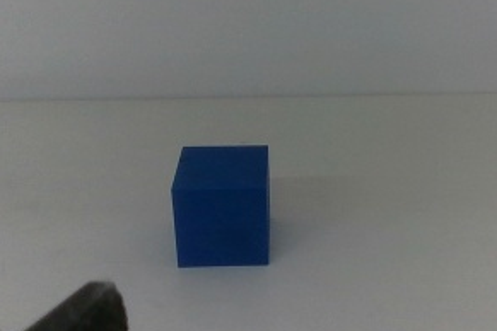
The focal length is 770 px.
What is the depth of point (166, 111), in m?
0.63
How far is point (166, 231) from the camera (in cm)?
46.3
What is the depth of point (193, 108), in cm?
63.5
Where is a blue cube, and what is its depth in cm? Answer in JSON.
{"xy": [221, 205], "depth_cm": 40.7}
